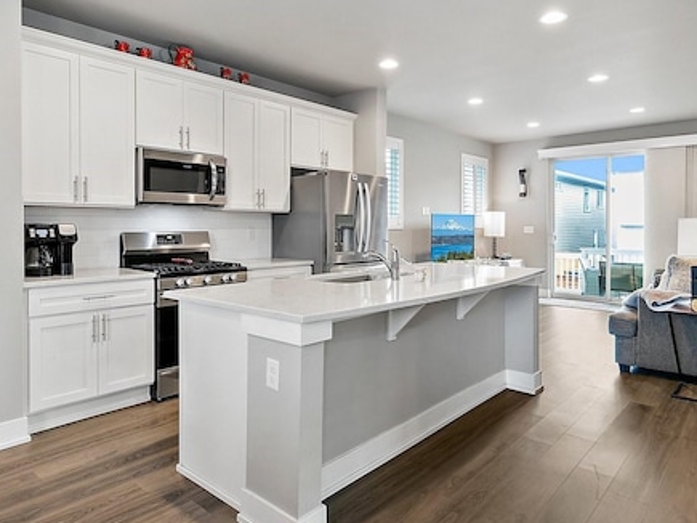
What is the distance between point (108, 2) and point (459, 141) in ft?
18.3

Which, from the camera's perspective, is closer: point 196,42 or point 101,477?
point 101,477

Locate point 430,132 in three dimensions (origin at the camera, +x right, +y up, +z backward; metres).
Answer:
(1.17, 1.83, -7.26)

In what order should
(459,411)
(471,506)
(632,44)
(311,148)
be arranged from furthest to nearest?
(311,148) → (632,44) → (459,411) → (471,506)

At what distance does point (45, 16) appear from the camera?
140 inches

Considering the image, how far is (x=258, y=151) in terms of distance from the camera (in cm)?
457

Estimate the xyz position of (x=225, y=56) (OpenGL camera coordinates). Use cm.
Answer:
(-105, 175, -440)

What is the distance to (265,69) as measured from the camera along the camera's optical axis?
188 inches

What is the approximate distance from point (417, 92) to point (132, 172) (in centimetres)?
314

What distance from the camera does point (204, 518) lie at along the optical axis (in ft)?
7.29

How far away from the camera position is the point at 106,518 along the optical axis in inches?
88.2

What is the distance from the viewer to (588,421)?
3.23 meters

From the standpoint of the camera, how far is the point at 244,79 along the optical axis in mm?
4614

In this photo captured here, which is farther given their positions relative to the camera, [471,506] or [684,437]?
[684,437]

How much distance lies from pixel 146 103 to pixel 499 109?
4229mm

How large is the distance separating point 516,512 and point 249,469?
1.14 metres

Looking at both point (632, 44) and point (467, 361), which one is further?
point (632, 44)

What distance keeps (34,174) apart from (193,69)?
4.86 feet

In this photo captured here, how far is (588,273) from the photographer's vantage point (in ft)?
26.0

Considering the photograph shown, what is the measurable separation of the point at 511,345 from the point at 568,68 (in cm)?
263

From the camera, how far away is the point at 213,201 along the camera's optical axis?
4.20 metres

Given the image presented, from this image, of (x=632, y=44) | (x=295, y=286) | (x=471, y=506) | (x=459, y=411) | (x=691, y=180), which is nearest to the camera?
(x=471, y=506)

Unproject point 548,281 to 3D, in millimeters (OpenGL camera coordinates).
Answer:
(3230, -315, -8289)
